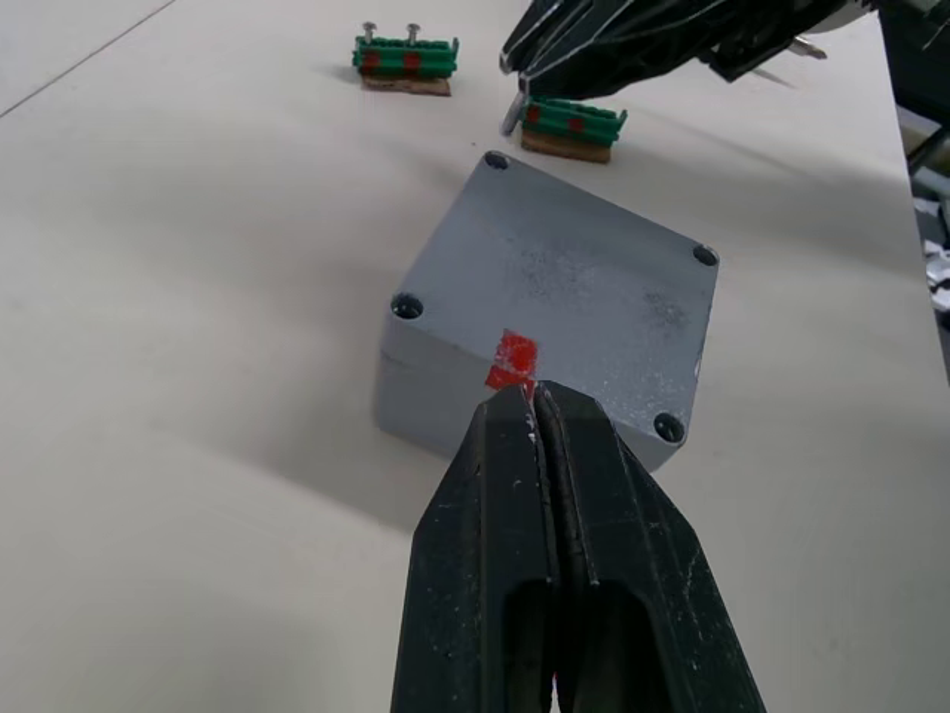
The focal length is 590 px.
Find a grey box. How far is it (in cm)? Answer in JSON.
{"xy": [536, 259], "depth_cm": 14.9}
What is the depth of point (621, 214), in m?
0.167
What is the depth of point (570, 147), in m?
0.264
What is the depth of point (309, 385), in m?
0.170
